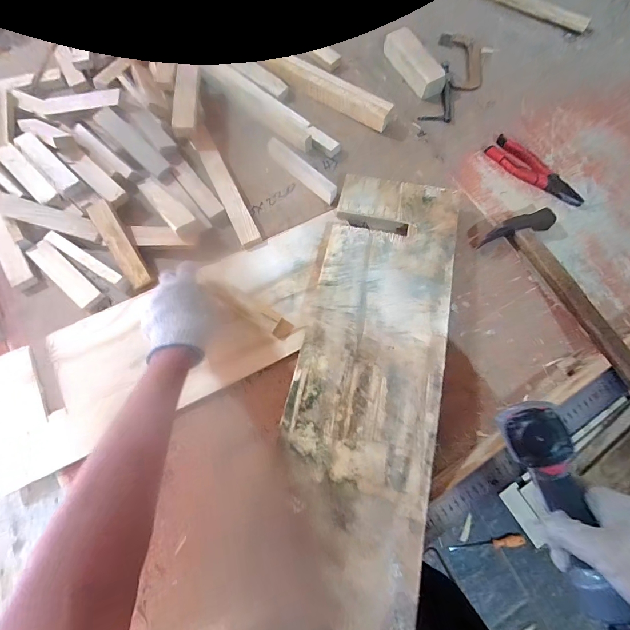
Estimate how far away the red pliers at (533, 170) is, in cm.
63.7
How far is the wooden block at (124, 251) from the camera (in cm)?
55.4
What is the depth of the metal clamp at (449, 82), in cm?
71.7
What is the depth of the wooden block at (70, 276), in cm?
55.8
